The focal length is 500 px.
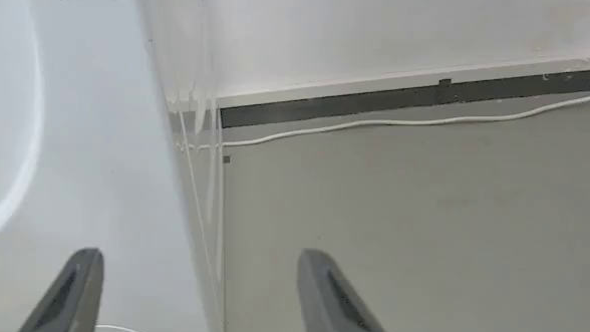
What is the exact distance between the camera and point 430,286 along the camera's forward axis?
68.1 centimetres

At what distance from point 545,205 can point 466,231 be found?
0.12 m

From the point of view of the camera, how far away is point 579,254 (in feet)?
2.36

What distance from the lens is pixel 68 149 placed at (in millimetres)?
339

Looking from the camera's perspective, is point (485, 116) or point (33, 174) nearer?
point (33, 174)

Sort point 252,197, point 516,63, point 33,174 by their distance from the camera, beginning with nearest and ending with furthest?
1. point 33,174
2. point 252,197
3. point 516,63

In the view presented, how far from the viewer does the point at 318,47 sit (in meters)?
0.89

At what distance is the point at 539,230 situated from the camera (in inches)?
29.70

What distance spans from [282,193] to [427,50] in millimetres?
319

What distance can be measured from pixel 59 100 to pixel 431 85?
28.12 inches

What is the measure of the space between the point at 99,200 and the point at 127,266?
75mm

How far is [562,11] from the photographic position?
0.90 metres

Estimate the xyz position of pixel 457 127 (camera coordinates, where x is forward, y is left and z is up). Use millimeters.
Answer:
(943, -264, 58)

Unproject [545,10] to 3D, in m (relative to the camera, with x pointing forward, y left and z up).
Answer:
(0.893, -0.363, 0.223)

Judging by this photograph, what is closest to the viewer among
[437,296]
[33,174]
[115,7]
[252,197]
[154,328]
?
[115,7]

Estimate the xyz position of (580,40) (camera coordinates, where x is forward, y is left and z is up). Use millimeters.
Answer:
(929, -433, 185)

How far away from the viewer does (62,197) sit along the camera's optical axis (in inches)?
14.17

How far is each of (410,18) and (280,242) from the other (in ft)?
1.31

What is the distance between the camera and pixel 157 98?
0.33 meters

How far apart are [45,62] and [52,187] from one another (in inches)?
3.82

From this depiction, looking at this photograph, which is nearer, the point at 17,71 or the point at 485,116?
the point at 17,71

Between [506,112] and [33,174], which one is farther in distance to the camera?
[506,112]

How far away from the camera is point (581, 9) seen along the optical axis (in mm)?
900
